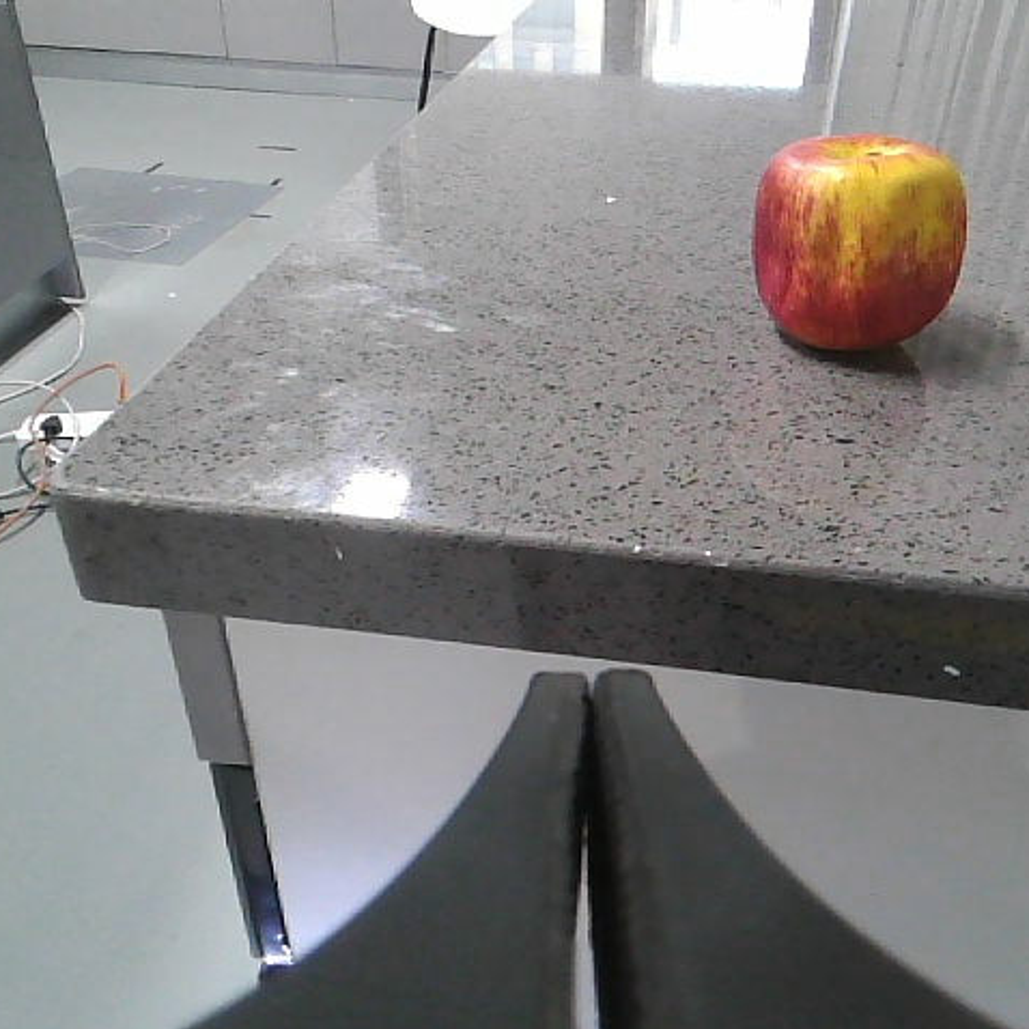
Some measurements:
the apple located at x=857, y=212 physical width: 6.9 centimeters.
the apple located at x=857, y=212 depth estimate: 33.7 centimeters.
